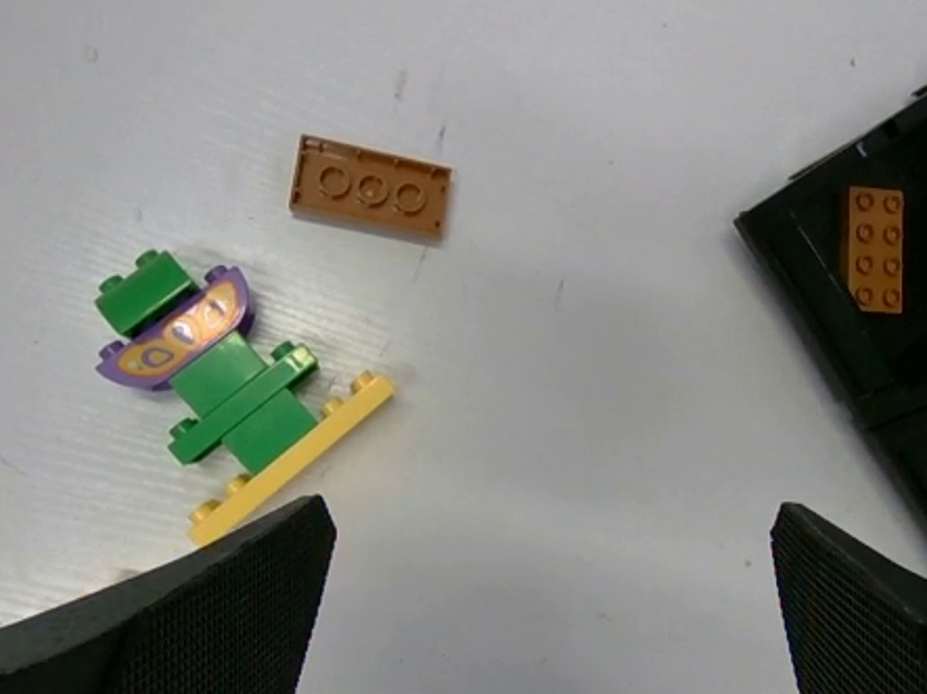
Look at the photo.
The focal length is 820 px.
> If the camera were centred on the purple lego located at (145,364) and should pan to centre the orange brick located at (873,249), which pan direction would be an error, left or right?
left
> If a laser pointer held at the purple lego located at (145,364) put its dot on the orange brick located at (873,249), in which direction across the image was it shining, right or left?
right
